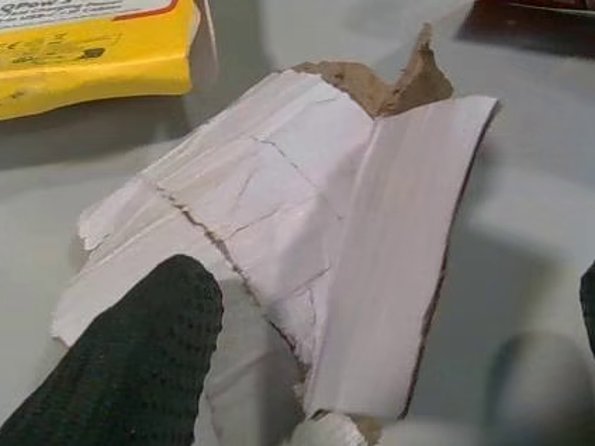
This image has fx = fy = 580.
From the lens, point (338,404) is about 10.1cm away.
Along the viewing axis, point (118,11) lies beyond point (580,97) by 2.7cm.
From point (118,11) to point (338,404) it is 13.9cm.
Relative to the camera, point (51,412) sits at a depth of 6.5cm.
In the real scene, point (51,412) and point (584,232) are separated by 11.1cm, point to point.
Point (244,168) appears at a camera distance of 12.8cm.
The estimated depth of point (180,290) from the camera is 8.9cm.
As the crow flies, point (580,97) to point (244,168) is 9.6cm.
